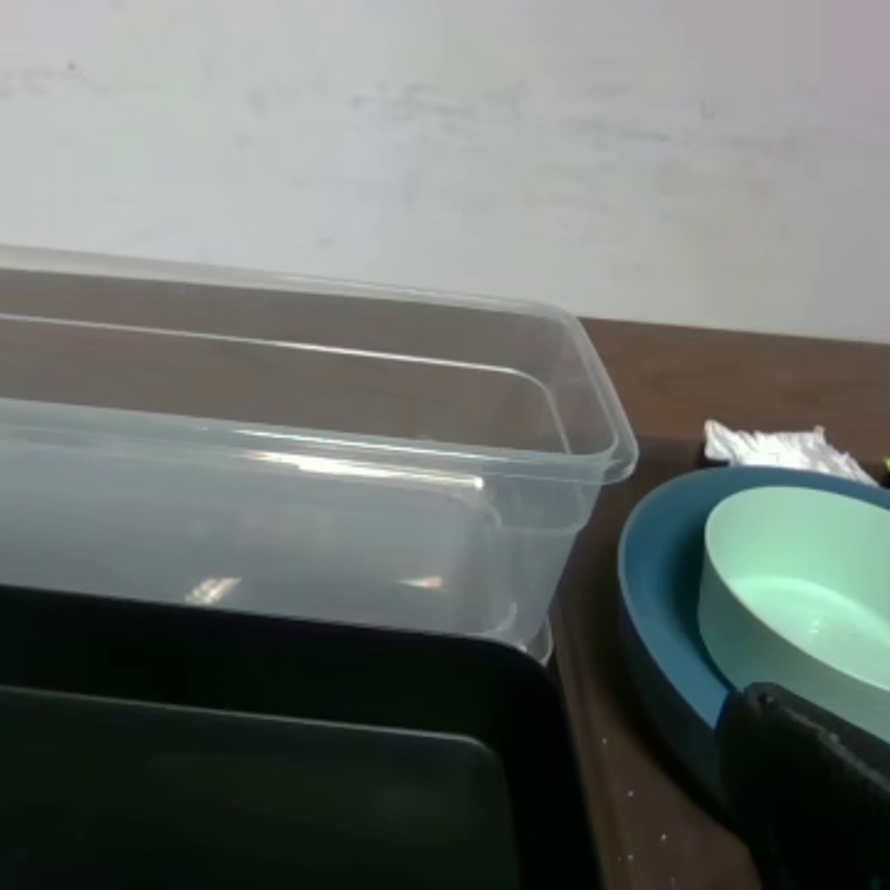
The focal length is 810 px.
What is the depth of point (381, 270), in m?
0.597
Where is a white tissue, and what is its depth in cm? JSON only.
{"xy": [770, 443], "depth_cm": 43.0}
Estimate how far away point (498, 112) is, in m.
0.539
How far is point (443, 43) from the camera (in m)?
0.516
